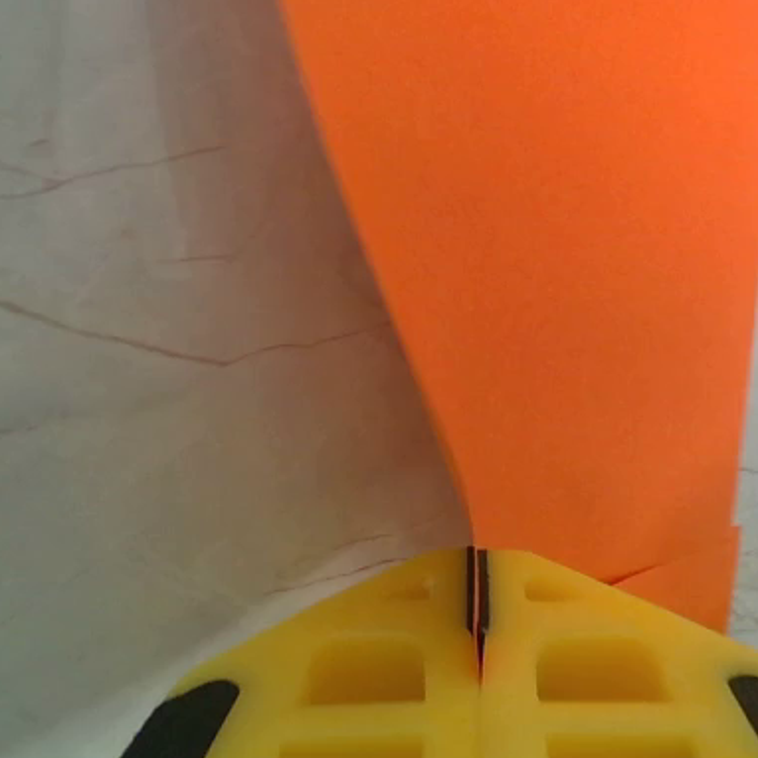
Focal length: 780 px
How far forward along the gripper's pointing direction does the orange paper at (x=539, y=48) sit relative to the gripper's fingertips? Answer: 0.038 m along the approach axis.
